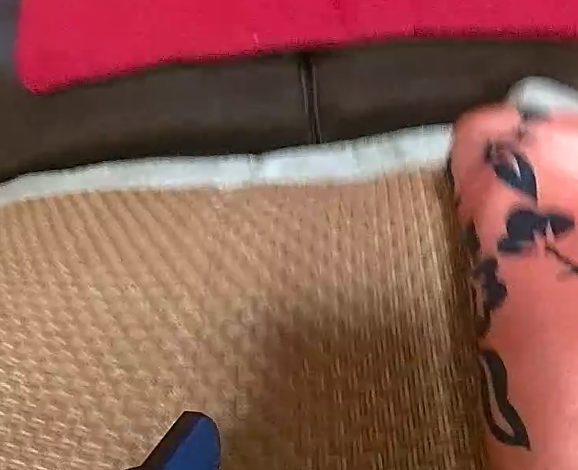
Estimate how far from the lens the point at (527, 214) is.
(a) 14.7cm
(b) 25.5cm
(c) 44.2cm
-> (a)
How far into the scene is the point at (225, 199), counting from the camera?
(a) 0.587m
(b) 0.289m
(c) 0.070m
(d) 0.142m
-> (b)
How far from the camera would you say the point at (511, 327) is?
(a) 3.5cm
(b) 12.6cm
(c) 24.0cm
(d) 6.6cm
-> (b)
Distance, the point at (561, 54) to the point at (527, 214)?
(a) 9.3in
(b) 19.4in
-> (a)
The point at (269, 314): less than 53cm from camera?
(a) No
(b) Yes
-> (b)
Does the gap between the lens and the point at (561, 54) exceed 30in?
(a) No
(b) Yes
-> (a)
